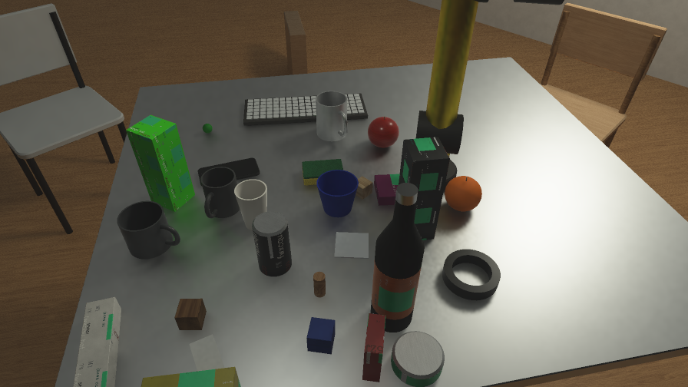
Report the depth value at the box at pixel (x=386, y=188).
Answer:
1.07 metres
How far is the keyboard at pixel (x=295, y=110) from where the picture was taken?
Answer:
1.35 metres
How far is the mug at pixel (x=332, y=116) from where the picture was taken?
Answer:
1.21 metres
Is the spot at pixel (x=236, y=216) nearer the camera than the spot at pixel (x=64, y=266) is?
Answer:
yes
